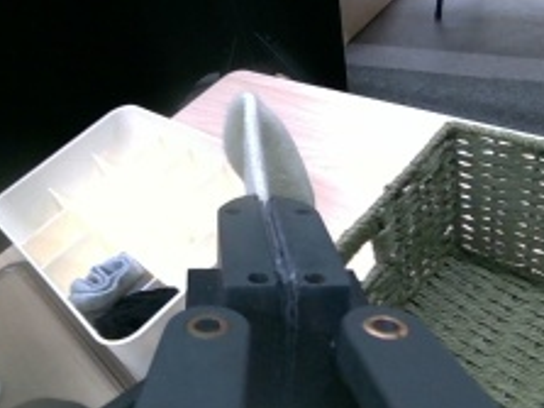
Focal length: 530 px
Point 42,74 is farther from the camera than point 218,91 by 0.57 m.
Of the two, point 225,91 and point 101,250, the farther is point 225,91.
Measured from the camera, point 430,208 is 0.36 m away.
